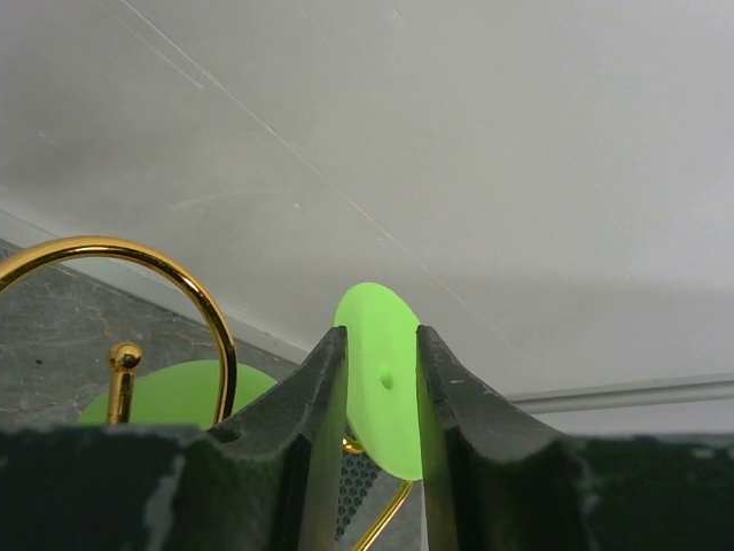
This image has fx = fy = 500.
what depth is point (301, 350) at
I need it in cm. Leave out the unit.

64.5

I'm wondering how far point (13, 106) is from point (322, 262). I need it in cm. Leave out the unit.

24.4

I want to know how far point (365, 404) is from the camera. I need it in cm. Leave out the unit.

15.7

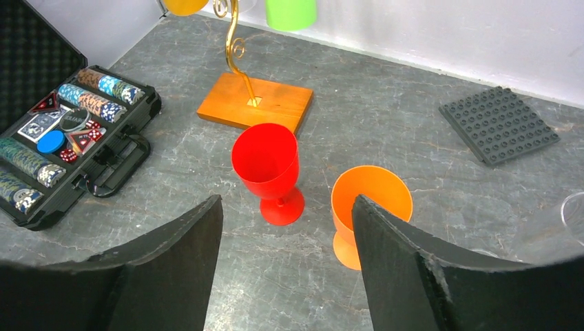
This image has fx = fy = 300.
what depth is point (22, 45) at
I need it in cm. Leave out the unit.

58.8

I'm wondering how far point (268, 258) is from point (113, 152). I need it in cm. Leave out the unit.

36.5

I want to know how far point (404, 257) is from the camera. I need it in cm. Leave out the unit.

7.9

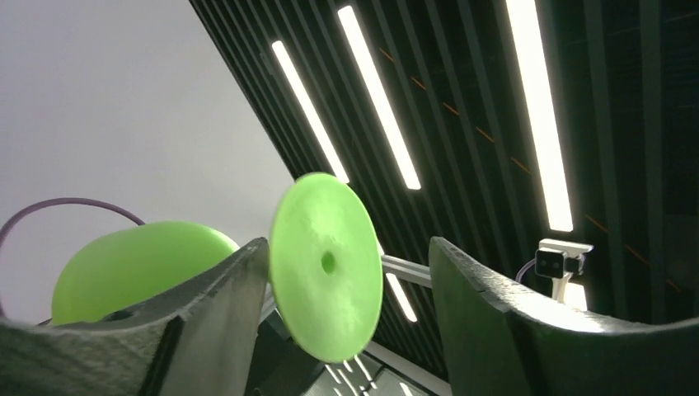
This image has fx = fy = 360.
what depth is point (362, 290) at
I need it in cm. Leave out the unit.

15.7

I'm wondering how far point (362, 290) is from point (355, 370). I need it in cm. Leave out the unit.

429.9

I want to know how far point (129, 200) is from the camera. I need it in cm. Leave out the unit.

70.1

